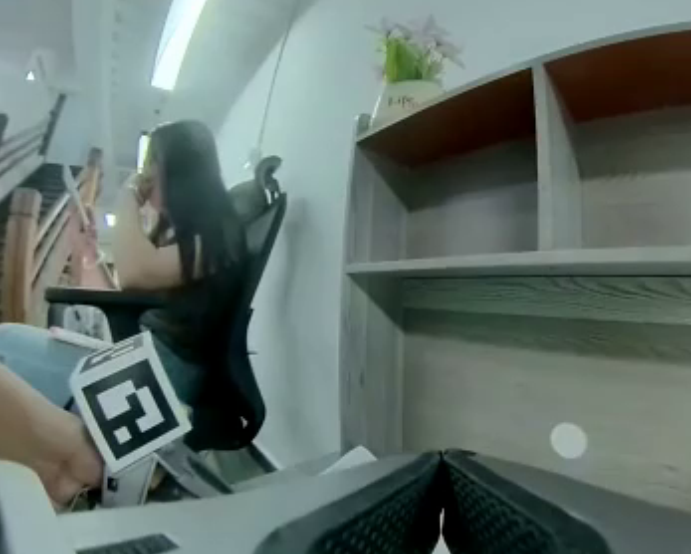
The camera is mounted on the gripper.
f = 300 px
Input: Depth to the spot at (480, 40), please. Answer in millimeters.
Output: The spot at (480, 40) lies at roughly 455 mm from the camera.
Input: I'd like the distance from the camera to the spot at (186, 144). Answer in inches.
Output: The z-distance from the camera to the spot at (186, 144) is 28.5 in.
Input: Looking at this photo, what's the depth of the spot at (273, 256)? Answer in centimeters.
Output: The z-distance from the camera to the spot at (273, 256) is 112.3 cm.
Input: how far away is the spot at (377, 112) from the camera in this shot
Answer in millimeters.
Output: The spot at (377, 112) lies at roughly 457 mm from the camera.
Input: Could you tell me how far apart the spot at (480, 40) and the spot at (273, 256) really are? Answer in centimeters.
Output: The segment joining the spot at (480, 40) and the spot at (273, 256) has a length of 90.7 cm.
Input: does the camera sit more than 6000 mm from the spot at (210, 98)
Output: nope
